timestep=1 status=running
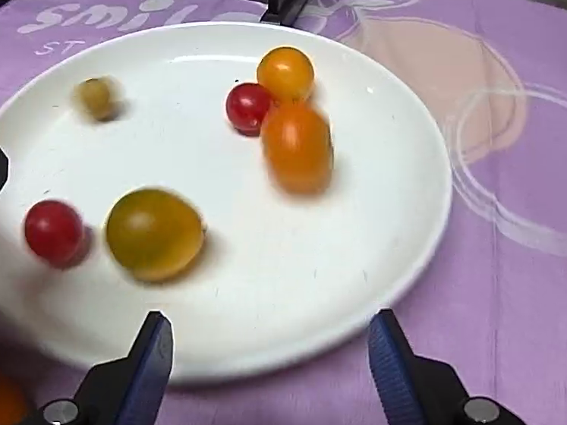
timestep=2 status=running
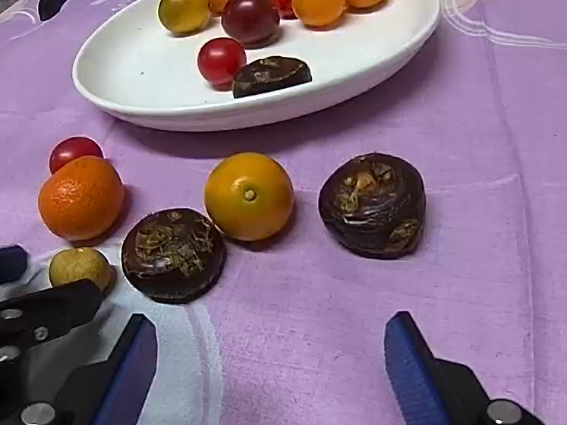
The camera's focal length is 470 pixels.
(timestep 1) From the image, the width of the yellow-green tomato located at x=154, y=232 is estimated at 40 mm.
